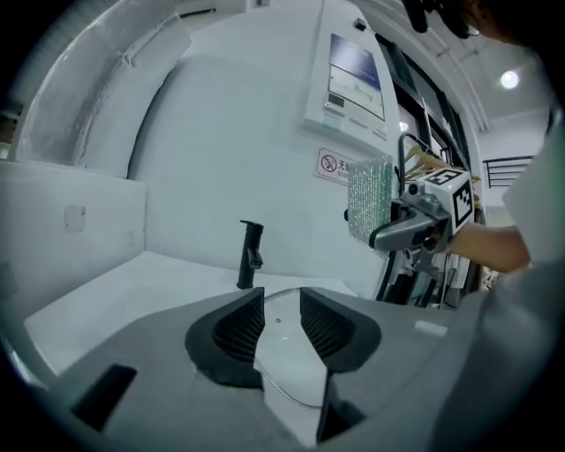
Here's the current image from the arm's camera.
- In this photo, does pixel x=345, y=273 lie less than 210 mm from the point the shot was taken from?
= no
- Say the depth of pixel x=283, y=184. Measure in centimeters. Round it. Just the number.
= 44
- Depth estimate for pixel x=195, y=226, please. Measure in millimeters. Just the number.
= 394
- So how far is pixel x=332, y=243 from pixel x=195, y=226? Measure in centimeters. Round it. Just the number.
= 49
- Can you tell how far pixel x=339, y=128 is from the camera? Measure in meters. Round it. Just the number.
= 0.40
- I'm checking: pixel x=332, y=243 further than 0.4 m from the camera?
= yes
